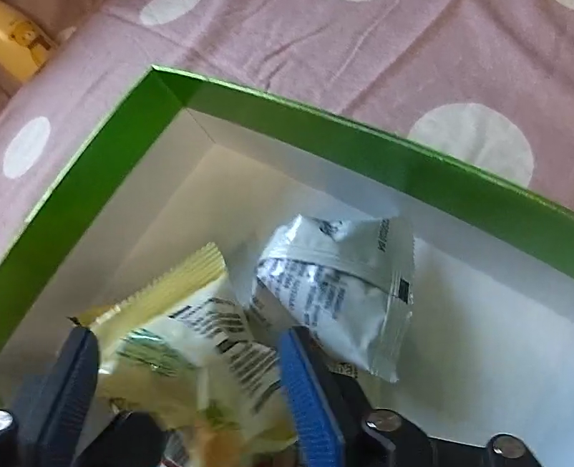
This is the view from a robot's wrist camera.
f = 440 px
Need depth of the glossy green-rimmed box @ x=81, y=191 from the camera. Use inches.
8.0 in
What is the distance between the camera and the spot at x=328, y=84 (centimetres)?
25.5 cm
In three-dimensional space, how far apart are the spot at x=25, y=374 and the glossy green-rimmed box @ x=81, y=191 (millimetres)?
118 mm
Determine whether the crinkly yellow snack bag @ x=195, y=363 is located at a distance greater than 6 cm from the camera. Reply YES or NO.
YES
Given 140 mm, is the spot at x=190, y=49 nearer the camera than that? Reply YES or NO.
NO
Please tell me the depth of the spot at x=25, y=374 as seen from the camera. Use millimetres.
217 mm
